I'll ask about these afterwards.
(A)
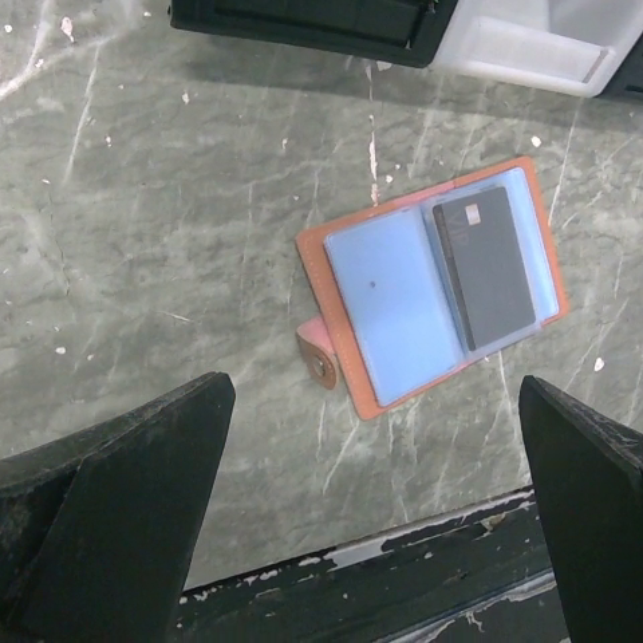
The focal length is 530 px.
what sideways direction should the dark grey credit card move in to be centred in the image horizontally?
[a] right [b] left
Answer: b
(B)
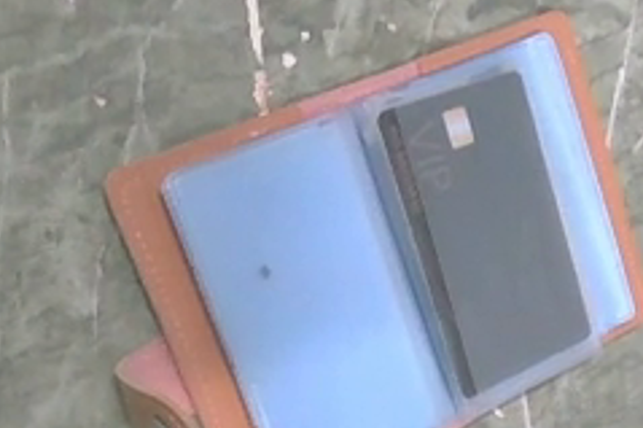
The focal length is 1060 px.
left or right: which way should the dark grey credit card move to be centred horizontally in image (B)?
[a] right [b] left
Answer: b
